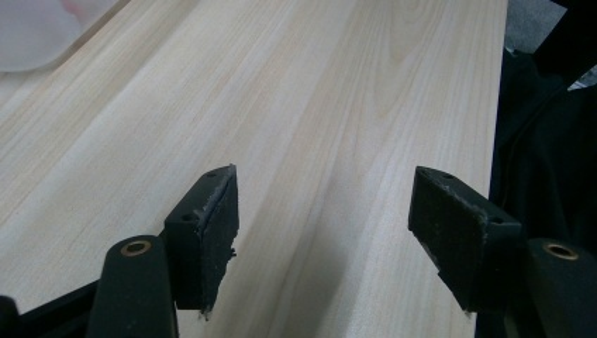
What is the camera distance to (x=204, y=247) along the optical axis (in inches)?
2.67

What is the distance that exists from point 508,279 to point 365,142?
0.321 feet

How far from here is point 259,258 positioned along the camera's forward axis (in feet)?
0.41

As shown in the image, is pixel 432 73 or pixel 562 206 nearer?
pixel 432 73

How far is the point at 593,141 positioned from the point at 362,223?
0.22m

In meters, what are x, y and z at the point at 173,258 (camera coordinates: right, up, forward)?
(-0.027, -0.019, 0.066)

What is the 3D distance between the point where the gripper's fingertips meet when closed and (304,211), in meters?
0.03

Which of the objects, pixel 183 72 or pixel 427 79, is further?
pixel 427 79

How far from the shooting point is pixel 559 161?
22.8 cm

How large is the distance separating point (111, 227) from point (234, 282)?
0.172ft

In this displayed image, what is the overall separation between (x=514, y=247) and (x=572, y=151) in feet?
0.77

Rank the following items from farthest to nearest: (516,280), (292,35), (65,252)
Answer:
(292,35) > (65,252) > (516,280)

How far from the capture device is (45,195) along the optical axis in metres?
0.12

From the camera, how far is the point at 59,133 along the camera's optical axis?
12.8 cm

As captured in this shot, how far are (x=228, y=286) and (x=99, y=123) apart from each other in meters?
0.09

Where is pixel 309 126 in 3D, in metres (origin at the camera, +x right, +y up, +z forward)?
(0.005, 0.022, 0.154)

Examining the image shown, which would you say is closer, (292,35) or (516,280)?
(516,280)

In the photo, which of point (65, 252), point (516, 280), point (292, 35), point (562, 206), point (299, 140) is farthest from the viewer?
point (562, 206)

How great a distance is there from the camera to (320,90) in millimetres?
164

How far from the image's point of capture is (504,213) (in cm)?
6.9

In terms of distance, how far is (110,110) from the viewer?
0.14m

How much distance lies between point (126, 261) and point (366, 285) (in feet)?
0.32

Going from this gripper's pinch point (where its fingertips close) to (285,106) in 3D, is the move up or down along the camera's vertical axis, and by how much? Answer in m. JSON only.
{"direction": "up", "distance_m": 0.039}

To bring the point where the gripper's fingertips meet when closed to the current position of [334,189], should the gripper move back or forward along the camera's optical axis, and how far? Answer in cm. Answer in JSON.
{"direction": "forward", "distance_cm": 3.0}

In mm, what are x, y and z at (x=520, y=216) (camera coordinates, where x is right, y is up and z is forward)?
(148, -31, 203)

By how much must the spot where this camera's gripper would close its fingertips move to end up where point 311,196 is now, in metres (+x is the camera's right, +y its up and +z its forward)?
(-0.004, -0.005, 0.026)

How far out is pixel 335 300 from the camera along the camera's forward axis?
0.12 metres
